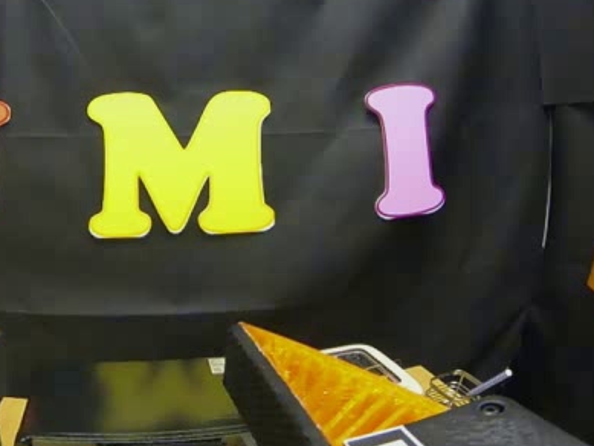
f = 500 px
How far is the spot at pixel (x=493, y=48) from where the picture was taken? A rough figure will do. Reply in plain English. Maybe 96 centimeters.
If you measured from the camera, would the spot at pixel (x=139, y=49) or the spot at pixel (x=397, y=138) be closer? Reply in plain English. That would be the spot at pixel (x=139, y=49).
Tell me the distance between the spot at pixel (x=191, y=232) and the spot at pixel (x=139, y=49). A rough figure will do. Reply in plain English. Somewhere around 38 centimeters.
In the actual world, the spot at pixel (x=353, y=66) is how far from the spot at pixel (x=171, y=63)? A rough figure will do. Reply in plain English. Roughly 36 centimeters.
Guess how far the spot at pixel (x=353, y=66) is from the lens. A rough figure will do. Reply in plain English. The depth is 91 centimeters.
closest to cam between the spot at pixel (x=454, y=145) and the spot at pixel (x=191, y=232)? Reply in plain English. It's the spot at pixel (x=191, y=232).
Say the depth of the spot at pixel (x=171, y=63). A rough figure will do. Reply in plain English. It's about 79 centimeters away.
